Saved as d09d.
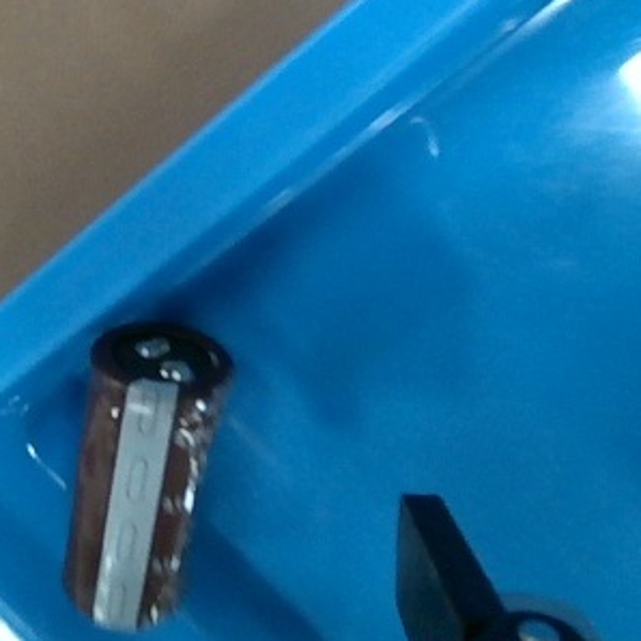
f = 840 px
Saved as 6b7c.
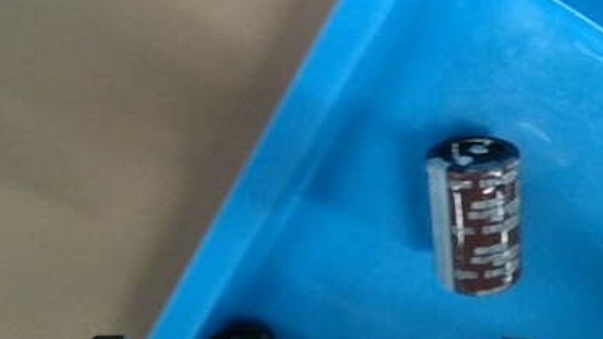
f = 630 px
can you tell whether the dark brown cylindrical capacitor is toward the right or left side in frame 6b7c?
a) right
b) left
a
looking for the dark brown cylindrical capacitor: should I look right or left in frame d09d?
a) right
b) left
b
